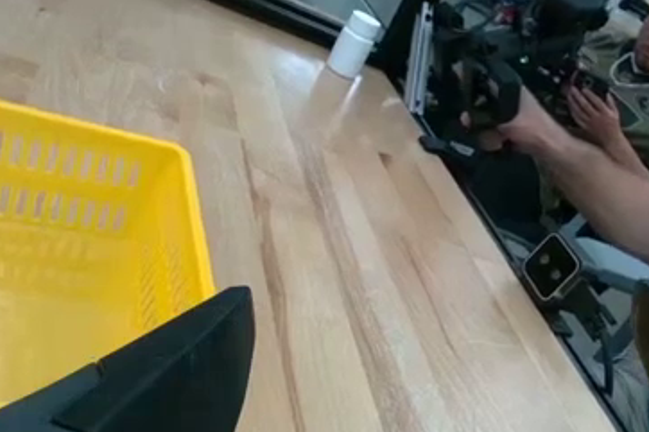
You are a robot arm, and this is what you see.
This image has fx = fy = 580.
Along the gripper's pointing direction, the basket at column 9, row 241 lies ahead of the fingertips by 14 cm.
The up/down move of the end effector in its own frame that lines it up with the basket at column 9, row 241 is 5 cm down.
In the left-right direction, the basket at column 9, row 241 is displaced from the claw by 18 cm left.
